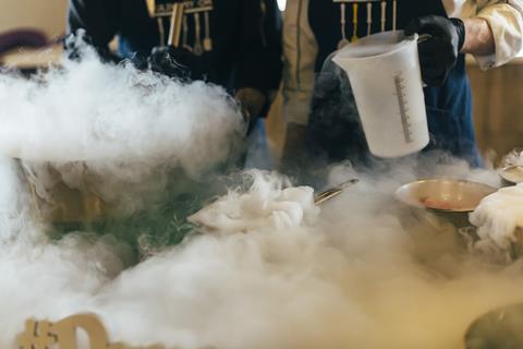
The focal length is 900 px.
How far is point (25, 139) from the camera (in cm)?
116.7
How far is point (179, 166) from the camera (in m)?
1.296
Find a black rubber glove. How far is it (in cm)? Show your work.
Pixel: (437, 46)
Opposite edges: (437, 15), (437, 85)
Span in the image = 85 − 15 = 70 px
True span ≈ 10.7 cm
Distance from the camera = focal length × true span / span in the image = 900 × 10.7 / 70 = 137.6 cm
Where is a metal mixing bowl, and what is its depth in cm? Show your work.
Pixel: (445, 197)
Opposite edges: (396, 194), (494, 192)
Span in the image = √((494 − 396)² + (194 − 192)²) = 98 px
True span ≈ 14.2 cm
Distance from the camera = focal length × true span / span in the image = 900 × 14.2 / 98 = 130.4 cm
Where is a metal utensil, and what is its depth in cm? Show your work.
Pixel: (333, 191)
Opposite edges: (314, 202), (357, 179)
Span in the image = √((357 − 314)² + (202 − 179)²) = 49 px
True span ≈ 7.0 cm
Distance from the camera = focal length × true span / span in the image = 900 × 7.0 / 49 = 128.6 cm
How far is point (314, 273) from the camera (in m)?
1.105
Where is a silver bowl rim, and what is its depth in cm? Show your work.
Pixel: (440, 180)
Opposite edges: (394, 195), (497, 190)
Span in the image = √((497 − 394)² + (195 − 190)²) = 103 px
True span ≈ 14.5 cm
Distance from the camera = focal length × true span / span in the image = 900 × 14.5 / 103 = 126.7 cm
